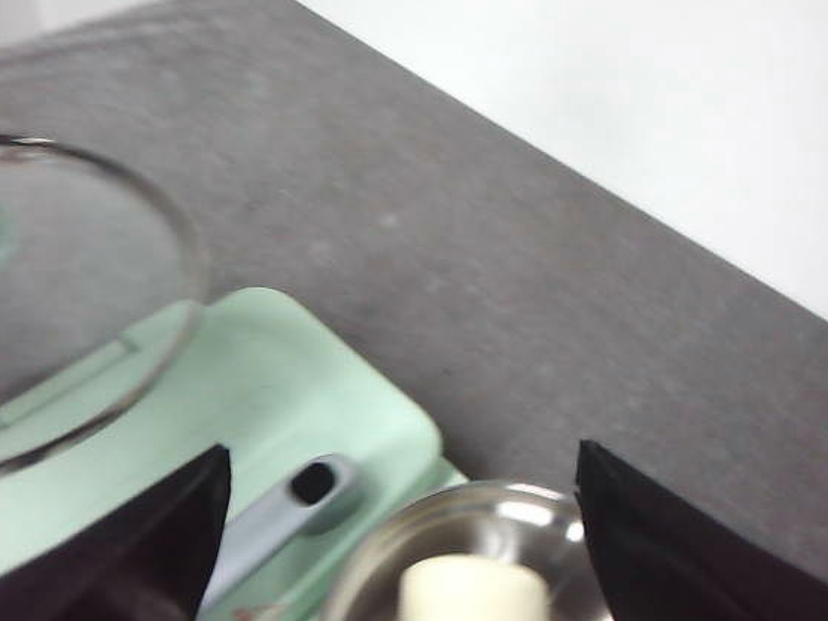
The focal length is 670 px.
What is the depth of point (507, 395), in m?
0.488
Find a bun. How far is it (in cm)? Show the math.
Location: (469, 608)
Opposite edges: (398, 609), (550, 609)
Span in the image = 550 - 398 = 152 px
Real span ≈ 6.2 cm
Distance from the camera = focal length * real span / span in the image = 670 * 6.2 / 152 = 27.3 cm
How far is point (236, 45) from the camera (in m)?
0.754
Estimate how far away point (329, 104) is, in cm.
70.1
